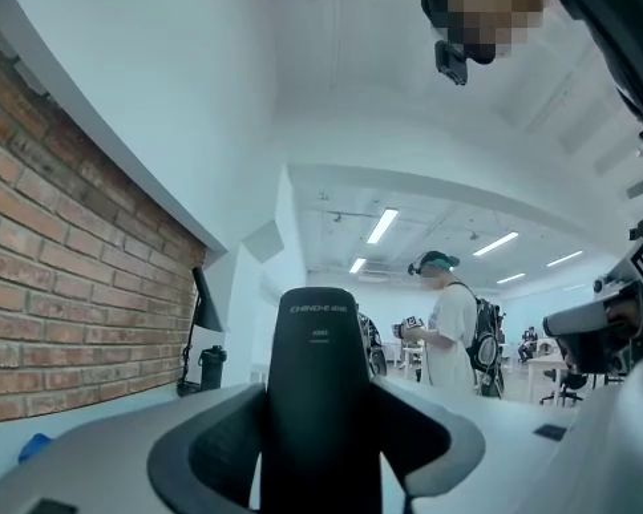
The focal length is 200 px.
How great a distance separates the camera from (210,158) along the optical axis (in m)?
0.739

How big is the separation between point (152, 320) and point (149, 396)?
274mm

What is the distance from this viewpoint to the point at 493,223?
338.6 centimetres

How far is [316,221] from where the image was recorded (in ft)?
12.536

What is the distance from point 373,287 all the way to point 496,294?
4.502 m

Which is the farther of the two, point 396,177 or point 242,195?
point 396,177

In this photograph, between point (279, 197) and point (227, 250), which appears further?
point (279, 197)

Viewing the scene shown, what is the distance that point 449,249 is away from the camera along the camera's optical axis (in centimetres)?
450.2

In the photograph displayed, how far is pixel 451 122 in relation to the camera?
154.9 cm

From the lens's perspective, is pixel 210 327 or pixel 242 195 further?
pixel 242 195

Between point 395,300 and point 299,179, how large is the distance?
4.782 metres

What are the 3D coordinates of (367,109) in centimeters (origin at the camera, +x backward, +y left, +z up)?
(-153.6, -39.1, 127.1)

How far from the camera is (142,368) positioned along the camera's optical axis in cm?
49.1

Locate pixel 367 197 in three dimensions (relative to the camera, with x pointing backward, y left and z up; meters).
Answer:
(-3.136, -0.724, 0.957)

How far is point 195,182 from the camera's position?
2.164 ft

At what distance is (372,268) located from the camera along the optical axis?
526.7 centimetres

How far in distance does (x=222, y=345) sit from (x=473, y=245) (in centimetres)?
538.5

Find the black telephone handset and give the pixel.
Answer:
(319, 477)
